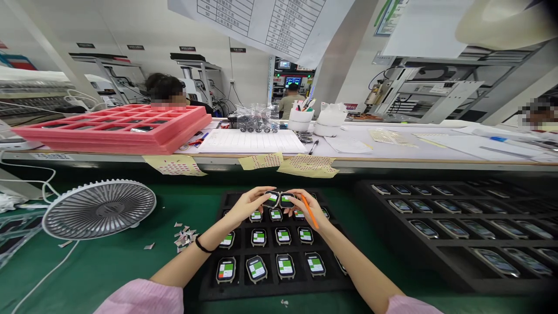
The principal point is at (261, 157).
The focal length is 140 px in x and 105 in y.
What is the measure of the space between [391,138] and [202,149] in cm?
69.0

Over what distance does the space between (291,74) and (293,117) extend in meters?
2.503

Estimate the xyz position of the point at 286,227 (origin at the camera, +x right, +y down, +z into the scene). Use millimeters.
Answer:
(71, 259, 388)

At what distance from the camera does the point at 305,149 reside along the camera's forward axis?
413 millimetres

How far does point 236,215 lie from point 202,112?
1.740 feet

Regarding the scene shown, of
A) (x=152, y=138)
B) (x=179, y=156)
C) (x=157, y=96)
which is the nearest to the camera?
(x=152, y=138)

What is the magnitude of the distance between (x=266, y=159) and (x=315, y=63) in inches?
10.85

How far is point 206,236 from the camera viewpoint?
26.5 cm

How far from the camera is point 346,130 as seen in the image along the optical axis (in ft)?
1.987

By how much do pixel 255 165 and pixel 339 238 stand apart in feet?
0.939

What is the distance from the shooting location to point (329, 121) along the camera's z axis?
0.486m

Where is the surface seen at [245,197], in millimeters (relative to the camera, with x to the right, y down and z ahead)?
(-35, 116, 311)

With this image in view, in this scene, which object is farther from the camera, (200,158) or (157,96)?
(157,96)

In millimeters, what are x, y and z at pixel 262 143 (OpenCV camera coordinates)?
(3, -62, 435)

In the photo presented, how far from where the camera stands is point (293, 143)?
44.6 centimetres

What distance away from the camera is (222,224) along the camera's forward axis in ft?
0.895

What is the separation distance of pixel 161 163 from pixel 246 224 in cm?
33.9

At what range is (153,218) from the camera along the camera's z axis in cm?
44.0

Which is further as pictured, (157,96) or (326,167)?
(157,96)

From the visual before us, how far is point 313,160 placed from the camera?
0.395 meters

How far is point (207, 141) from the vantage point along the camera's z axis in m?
0.430

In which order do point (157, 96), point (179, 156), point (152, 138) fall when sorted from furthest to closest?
point (157, 96)
point (179, 156)
point (152, 138)
